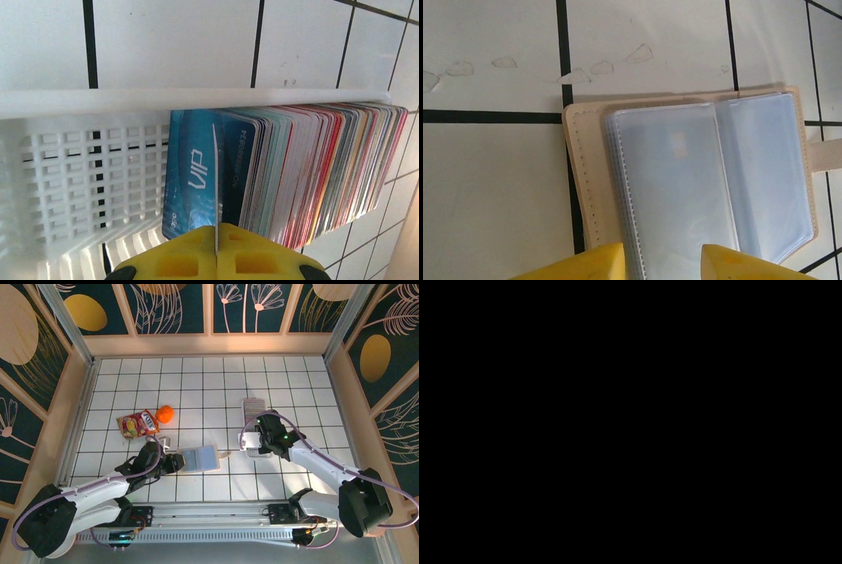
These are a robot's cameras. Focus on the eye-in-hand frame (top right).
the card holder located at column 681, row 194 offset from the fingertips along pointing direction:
33 millimeters
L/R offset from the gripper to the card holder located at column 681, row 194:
8 millimeters right
